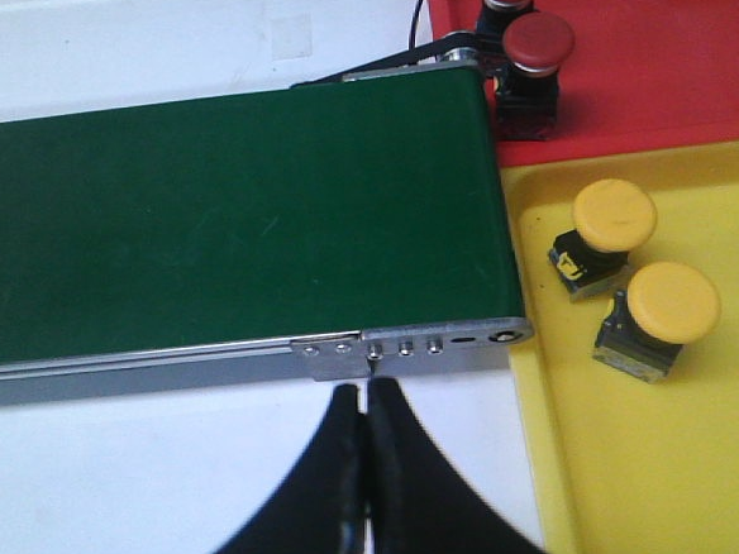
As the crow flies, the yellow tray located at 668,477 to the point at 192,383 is 25.7 cm.
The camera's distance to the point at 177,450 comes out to 34.7 cm.
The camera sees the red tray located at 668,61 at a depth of 42.2 cm.
